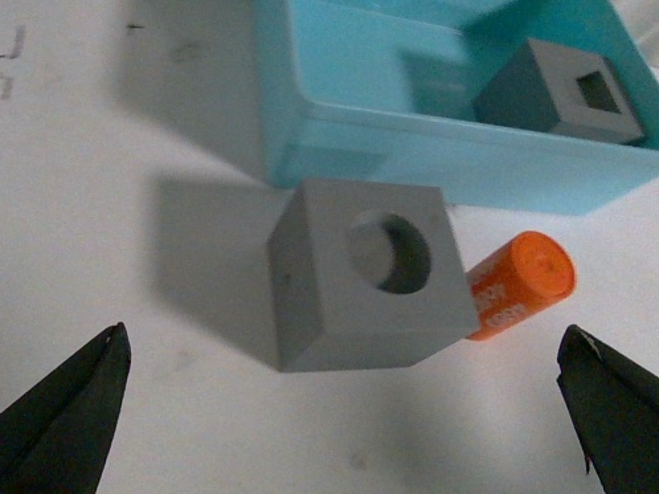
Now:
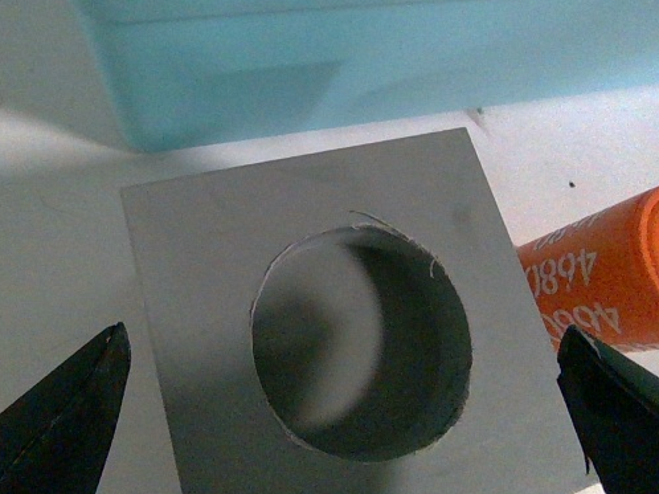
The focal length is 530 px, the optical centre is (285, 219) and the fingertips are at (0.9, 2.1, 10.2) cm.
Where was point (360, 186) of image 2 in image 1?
[394, 198]
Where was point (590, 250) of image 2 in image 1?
[494, 260]
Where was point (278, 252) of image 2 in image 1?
[359, 212]
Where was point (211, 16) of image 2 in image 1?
[342, 122]
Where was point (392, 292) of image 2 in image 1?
[398, 248]
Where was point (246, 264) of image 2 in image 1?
[347, 213]
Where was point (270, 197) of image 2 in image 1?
[358, 194]
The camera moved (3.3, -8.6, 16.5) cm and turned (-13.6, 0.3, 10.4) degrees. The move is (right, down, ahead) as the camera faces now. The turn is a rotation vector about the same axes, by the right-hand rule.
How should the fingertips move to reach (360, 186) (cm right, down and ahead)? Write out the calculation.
In image 1: (394, 198)
Lens distortion: small
Corrected for the turn = (394, 198) rotated by (13.6, -0.3, -10.4) degrees = (378, 49)
Parallax in y = 49 - 186 = -137 px
Pixels from centre = 49 - 219 = -170 px
Depth = (focal length * move down - pixels from centre * move ahead) / parallax = (530 * (-8.6) - (-170) * 16.5) / (-137) = (-4558 - (-2805)) / (-137) = -1753 / (-137) = 12.8 cm
Right of the camera = (x - centre x) * depth / focal length = (360 - 285) * 12.8 / 530 = 1.8 cm
Down from the camera = (y - centre y) * depth / focal length = (186 - 219) * 12.8 / 530 = -0.8 cm
From the fingertips = (right, down, depth) - fingertips = (1.8, -0.8, 12.8) - (0.9, 2.1, 10.2) = (0.9, -2.9, 2.6) cm
Between the fingers? no
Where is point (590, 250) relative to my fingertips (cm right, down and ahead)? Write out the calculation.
In image 1: (494, 260)
Lens distortion: small
Corrected for the turn = (494, 260) rotated by (13.6, -0.3, -10.4) degrees = (487, 95)
Parallax in y = 95 - 250 = -155 px
Pixels from centre = 95 - 219 = -124 px
Depth = (focal length * move down - pixels from centre * move ahead) / parallax = (530 * (-8.6) - (-124) * 16.5) / (-155) = (-4558 - (-2046)) / (-155) = -2512 / (-155) = 16.2 cm
Right of the camera = (x - centre x) * depth / focal length = (590 - 285) * 16.2 / 530 = 9.3 cm
Down from the camera = (y - centre y) * depth / focal length = (250 - 219) * 16.2 / 530 = 0.9 cm
From the fingertips = (right, down, depth) - fingertips = (9.3, 0.9, 16.2) - (0.9, 2.1, 10.2) = (8.4, -1.2, 6.0) cm
Between the fingers? no
